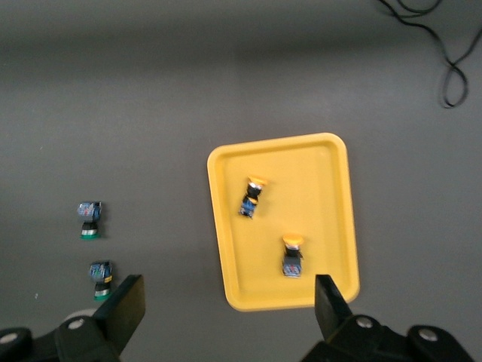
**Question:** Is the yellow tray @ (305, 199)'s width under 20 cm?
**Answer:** Nope

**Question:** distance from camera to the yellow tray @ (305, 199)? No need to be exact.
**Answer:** 59 cm.

